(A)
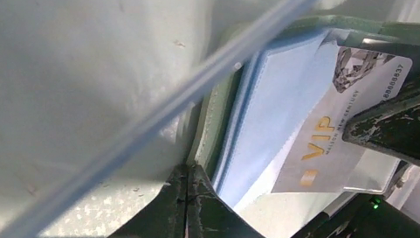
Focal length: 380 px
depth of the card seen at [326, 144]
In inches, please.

7.9 in.

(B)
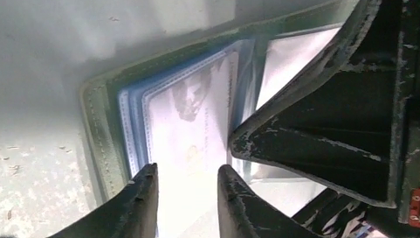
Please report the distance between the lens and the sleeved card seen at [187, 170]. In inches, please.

7.5 in.

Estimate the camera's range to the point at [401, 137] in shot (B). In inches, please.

5.3 in.

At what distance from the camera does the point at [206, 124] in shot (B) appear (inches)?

7.2 in.

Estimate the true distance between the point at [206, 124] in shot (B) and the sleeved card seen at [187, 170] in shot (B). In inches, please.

1.1 in.

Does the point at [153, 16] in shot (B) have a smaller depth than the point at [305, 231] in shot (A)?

Yes.

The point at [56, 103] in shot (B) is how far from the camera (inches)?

5.0 in.

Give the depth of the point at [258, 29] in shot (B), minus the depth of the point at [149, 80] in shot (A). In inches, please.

2.7 in.

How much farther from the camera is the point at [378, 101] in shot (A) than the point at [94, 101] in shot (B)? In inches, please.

2.2 in.

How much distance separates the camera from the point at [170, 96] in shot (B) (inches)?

6.2 in.

